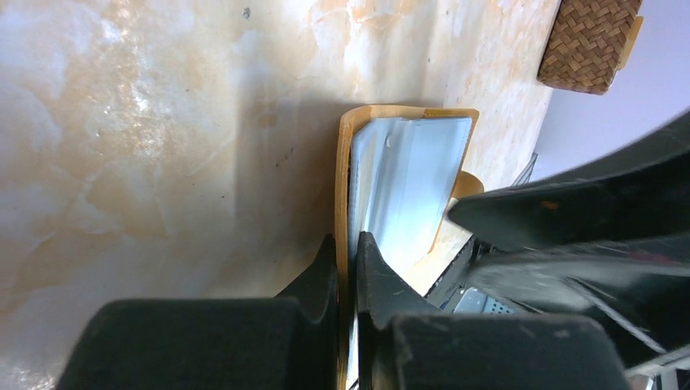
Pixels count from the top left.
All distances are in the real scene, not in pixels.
line length the point at (x=25, y=278) to the point at (x=183, y=303) - 2.3in
depth to the point at (x=544, y=211) - 6.3in
farther item, the point at (x=25, y=278) vs the point at (x=414, y=64) - The point at (x=414, y=64)
more distant of the point at (x=150, y=145) / the point at (x=183, y=303) - The point at (x=150, y=145)
line length the point at (x=414, y=64) to the point at (x=544, y=211) - 3.6in
